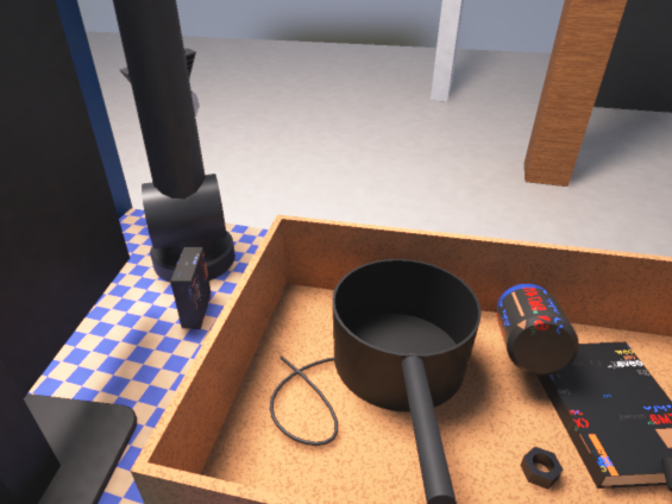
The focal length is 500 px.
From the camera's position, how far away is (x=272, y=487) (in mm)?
493

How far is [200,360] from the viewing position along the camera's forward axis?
474 millimetres

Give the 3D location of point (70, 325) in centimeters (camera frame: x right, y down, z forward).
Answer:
(-30.1, 8.2, 54.1)

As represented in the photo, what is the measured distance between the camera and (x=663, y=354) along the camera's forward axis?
0.652 metres

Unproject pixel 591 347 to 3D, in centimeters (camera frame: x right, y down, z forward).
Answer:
(31.2, 11.7, 62.9)

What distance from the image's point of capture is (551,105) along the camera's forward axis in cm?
217.9

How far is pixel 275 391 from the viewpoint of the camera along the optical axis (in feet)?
1.902

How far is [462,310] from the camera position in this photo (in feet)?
2.057

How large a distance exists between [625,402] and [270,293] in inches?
17.23

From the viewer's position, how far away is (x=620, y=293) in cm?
65.5

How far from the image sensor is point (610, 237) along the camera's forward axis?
2.022m

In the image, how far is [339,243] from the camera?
2.283ft

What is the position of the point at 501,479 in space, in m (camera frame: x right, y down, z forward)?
(0.164, 0.229, 0.508)
